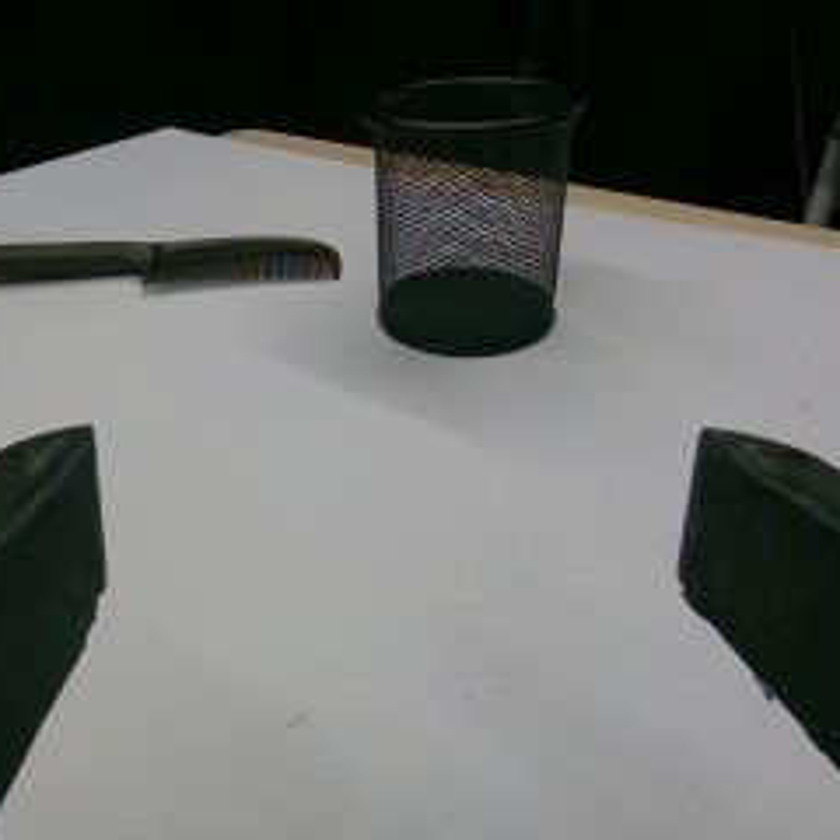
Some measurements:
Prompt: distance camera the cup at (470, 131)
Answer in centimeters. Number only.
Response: 27.1

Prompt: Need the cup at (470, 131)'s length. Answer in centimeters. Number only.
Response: 12.6

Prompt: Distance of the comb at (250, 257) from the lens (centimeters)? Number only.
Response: 42.1

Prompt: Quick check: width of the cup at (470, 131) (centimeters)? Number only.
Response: 7.4

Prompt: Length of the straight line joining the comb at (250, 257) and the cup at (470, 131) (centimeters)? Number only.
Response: 17.8

